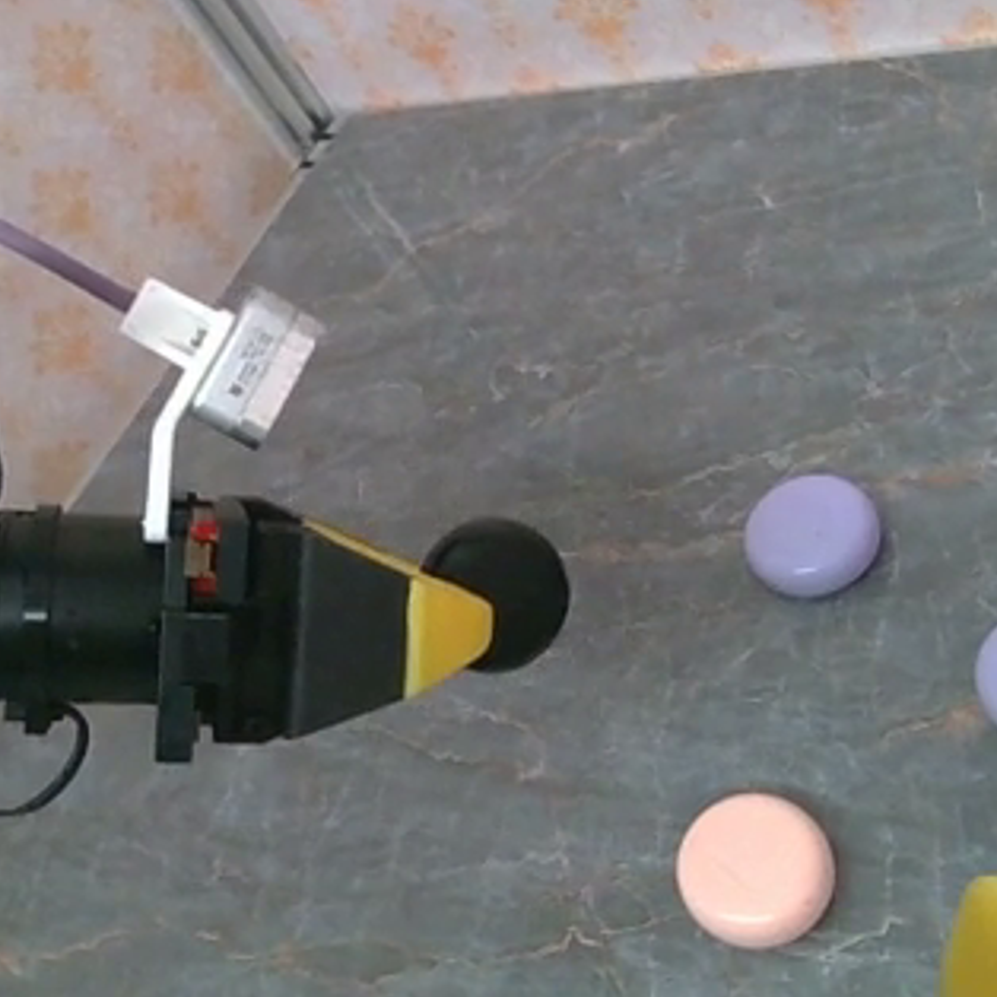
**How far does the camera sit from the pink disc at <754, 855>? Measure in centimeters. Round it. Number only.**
40

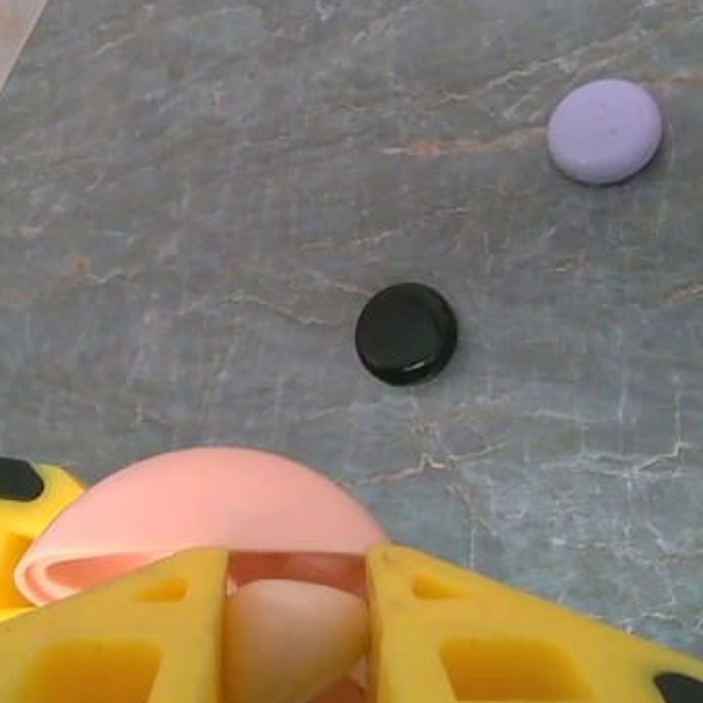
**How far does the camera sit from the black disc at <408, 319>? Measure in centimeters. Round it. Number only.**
37

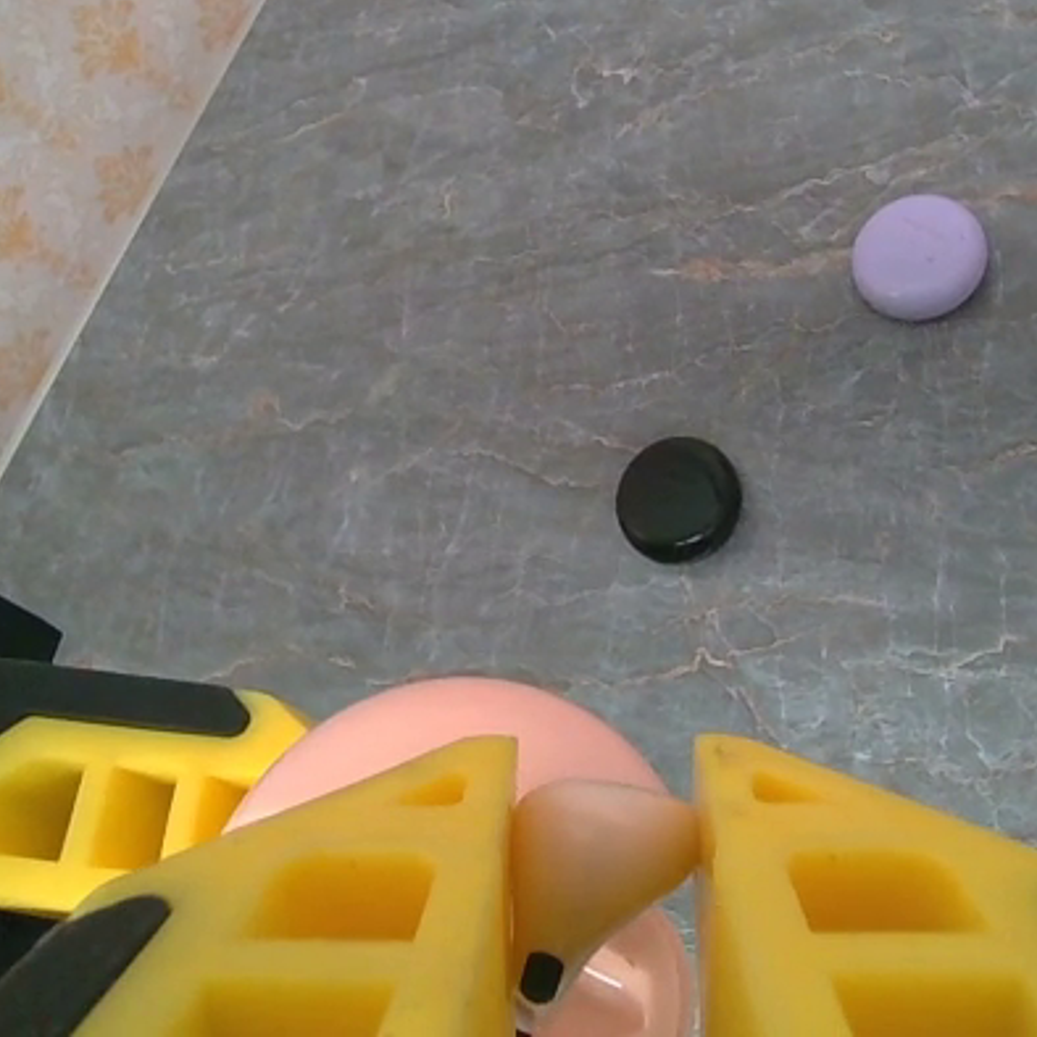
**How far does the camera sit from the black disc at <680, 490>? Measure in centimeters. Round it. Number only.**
39

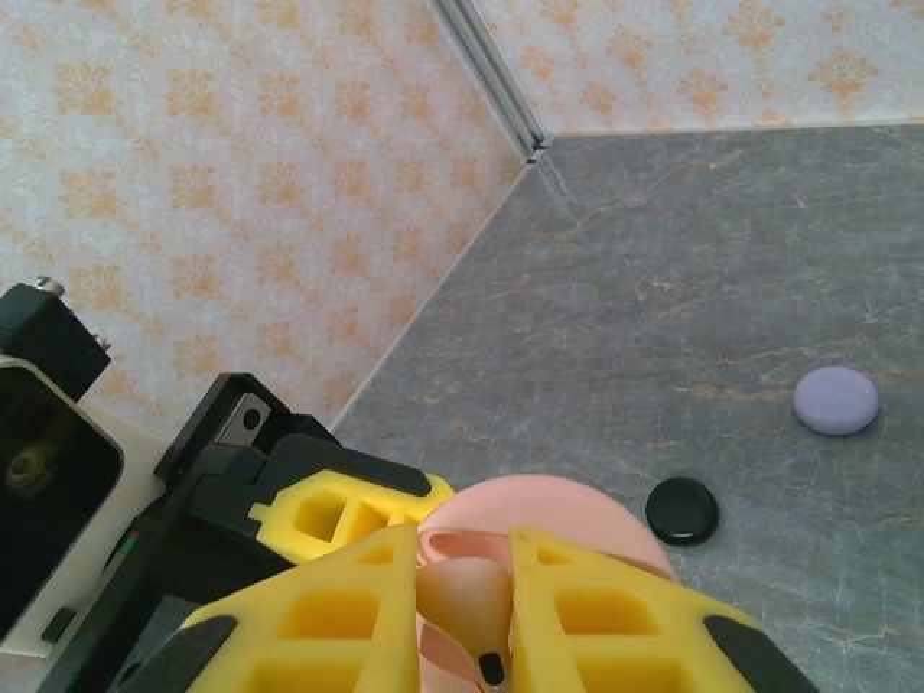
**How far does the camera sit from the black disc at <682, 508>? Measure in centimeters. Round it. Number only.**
39

